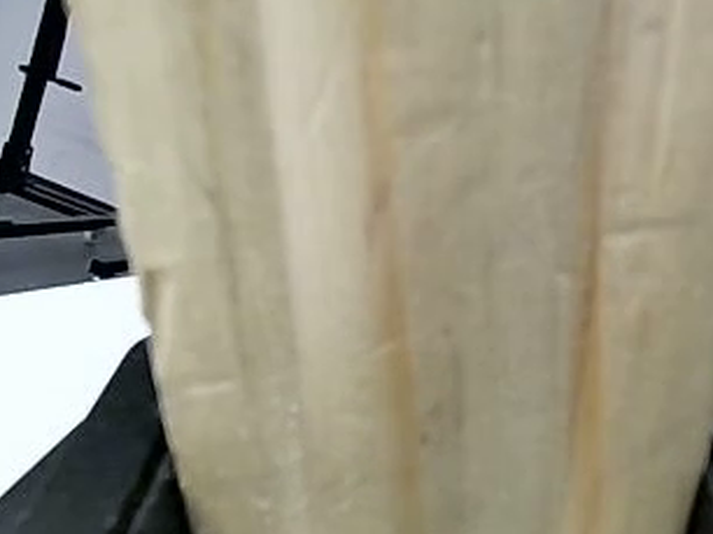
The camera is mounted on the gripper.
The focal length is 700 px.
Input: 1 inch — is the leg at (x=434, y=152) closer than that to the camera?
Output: No.
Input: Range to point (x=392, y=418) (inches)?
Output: Roughly 2.2 inches.
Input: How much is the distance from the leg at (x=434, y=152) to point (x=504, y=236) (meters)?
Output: I get 0.008 meters.
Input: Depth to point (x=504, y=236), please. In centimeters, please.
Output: The camera is 4.9 centimeters from point (x=504, y=236).
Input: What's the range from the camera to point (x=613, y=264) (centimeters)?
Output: Point (x=613, y=264) sits about 5.0 centimeters away.
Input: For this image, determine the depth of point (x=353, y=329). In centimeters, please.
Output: It's about 5.3 centimeters away.
